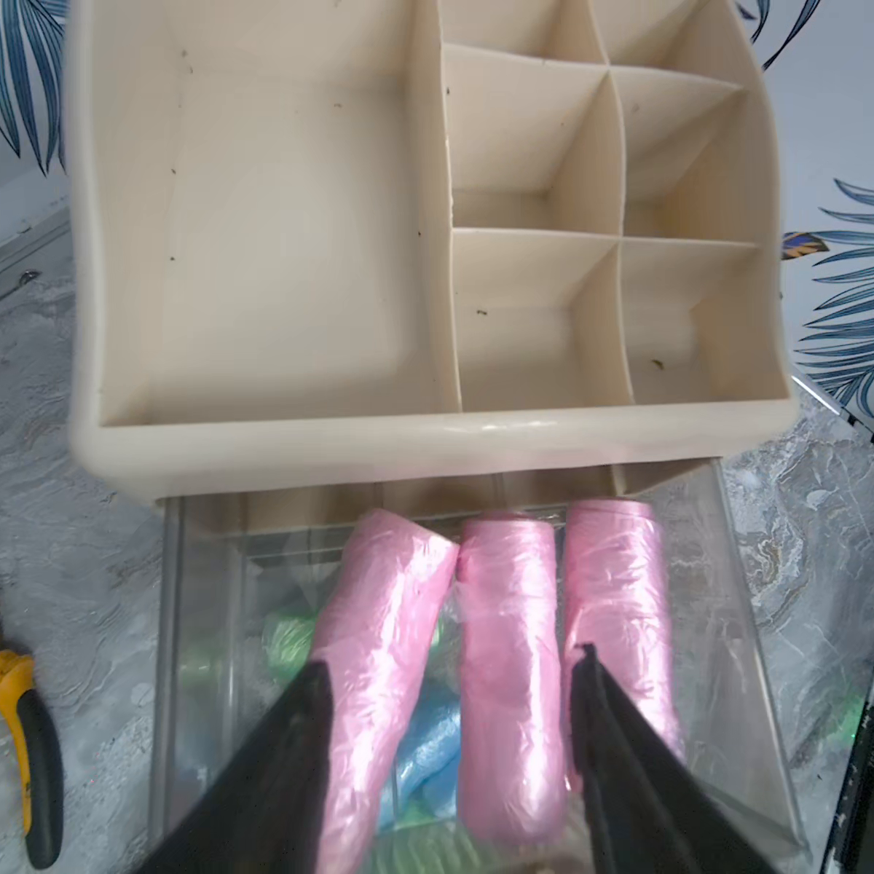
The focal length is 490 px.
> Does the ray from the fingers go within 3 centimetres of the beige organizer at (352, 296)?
Nope.
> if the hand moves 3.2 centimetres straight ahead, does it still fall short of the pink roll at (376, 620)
Yep.
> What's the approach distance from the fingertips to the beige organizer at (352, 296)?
Roughly 97 millimetres.
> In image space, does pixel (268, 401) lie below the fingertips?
Nope.
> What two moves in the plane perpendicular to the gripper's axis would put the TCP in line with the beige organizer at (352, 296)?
34 millimetres to the left and 48 millimetres up.
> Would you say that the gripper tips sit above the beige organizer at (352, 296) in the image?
Nope.
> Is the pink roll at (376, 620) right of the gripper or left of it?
Left.
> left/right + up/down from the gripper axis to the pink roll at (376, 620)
26 millimetres to the left and 42 millimetres down.
